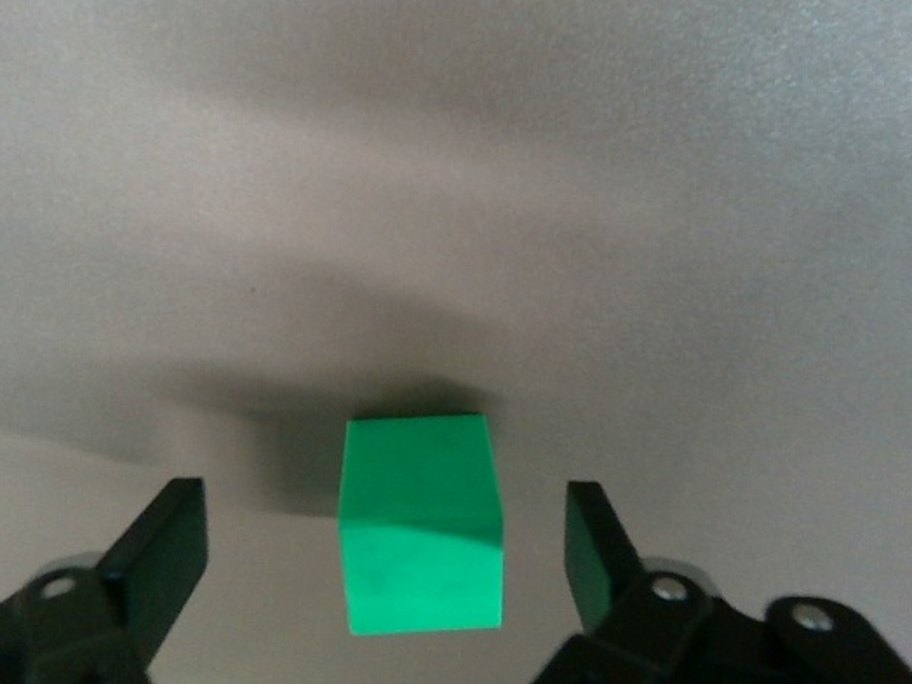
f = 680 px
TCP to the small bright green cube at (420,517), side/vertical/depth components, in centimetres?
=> Right 0.9 centimetres, then up 1.3 centimetres, then back 2.2 centimetres.
